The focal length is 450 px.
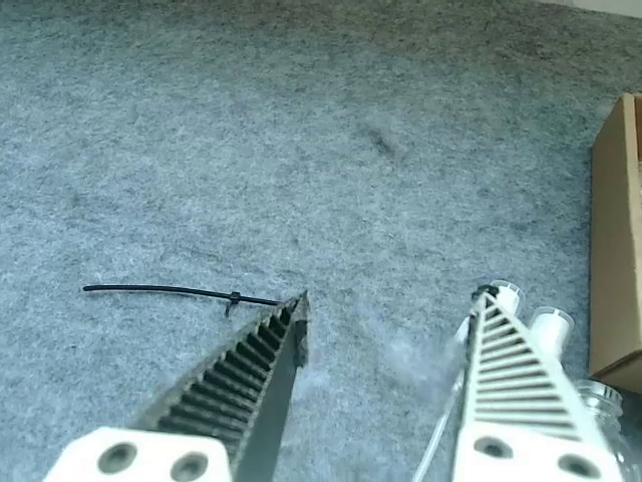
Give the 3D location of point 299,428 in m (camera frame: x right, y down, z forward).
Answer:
(-0.009, 0.079, 0.192)

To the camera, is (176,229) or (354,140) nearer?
(176,229)

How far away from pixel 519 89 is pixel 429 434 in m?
0.23

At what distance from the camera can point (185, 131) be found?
0.28m

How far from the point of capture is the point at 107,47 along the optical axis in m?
0.33

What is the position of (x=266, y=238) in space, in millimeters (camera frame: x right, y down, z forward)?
(-29, -1, 242)

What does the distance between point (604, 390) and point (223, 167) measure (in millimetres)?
216

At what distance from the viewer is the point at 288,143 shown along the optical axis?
0.914 ft

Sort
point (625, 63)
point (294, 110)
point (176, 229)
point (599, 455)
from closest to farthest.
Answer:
point (599, 455) → point (176, 229) → point (294, 110) → point (625, 63)

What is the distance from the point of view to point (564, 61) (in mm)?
319

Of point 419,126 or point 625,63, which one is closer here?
point 419,126

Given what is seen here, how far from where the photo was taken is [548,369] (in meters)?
0.10

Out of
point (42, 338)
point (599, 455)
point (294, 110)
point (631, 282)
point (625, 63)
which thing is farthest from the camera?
point (625, 63)

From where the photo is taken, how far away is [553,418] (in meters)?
0.09

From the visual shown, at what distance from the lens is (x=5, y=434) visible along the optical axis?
0.19m

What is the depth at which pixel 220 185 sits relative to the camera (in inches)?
10.30

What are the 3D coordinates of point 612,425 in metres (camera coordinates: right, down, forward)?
(0.110, 0.070, 0.172)

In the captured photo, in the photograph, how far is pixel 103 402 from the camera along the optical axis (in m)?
0.20

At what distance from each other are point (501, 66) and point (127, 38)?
0.27 metres

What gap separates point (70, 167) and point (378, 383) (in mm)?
214

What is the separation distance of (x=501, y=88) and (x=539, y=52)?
0.172 feet

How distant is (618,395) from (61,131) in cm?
32.4
